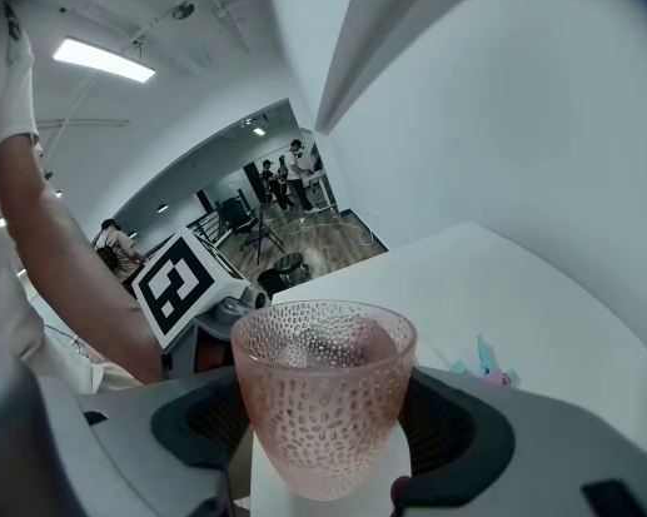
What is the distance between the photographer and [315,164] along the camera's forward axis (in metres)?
3.91

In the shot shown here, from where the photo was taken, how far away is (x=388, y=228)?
5.081 feet

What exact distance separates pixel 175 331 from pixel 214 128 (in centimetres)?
367.1

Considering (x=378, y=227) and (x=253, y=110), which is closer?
(x=378, y=227)

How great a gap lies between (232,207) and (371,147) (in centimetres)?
325.4

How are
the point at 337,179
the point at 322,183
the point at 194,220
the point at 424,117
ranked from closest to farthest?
1. the point at 424,117
2. the point at 337,179
3. the point at 322,183
4. the point at 194,220

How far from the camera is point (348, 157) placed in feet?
6.51

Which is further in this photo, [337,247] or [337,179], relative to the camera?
[337,179]

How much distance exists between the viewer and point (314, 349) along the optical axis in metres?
0.10

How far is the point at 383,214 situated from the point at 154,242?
5652 millimetres

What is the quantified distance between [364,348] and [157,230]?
6057mm

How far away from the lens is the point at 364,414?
0.169 ft

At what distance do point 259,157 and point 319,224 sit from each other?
263.9 centimetres

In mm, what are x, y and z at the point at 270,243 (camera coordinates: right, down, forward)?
(-981, -287, 3490)

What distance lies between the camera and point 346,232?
8.940 ft

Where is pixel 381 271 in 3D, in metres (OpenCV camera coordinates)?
(0.135, 0.028, 0.433)

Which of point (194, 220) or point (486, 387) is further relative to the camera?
point (194, 220)

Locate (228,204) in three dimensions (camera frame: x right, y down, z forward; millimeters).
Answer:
(-1924, -1114, 3600)

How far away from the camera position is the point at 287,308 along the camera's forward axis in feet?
0.32

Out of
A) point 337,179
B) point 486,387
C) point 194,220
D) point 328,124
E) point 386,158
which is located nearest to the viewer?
point 486,387

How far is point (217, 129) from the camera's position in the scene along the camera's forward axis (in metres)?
2.56

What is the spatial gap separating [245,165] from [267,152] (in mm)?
629

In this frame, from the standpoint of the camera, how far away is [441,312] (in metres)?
0.28
